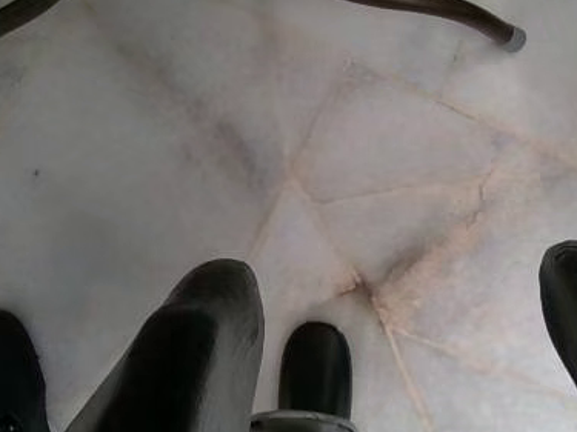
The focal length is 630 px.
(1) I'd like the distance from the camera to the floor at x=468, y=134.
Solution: ~65.5 centimetres
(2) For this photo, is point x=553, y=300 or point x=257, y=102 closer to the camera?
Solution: point x=553, y=300
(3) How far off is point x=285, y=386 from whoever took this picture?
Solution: ~61.0 centimetres
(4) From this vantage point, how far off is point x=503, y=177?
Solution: ~64.7 centimetres
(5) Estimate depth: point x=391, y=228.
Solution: ~64.8 centimetres
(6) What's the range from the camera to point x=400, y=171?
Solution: ~65.4 centimetres
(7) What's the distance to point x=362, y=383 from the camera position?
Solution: ~63.1 centimetres
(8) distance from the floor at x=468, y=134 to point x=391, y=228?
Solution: ~13.2 centimetres
